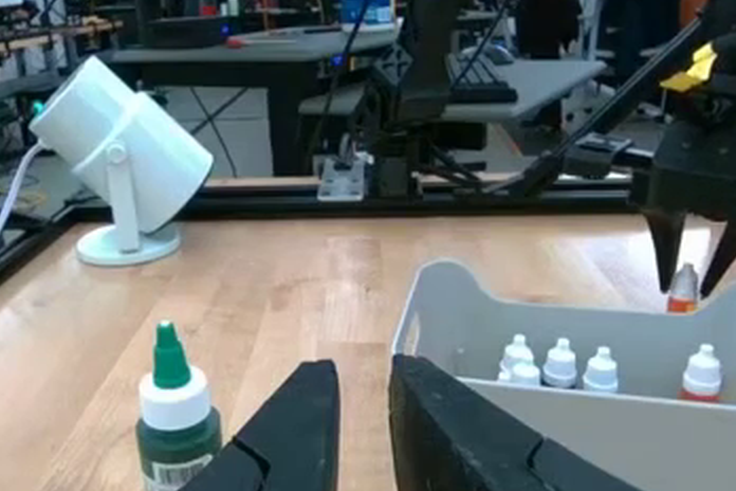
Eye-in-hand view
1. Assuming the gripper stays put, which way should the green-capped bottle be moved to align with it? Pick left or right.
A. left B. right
B
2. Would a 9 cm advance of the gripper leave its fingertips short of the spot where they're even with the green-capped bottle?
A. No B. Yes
B
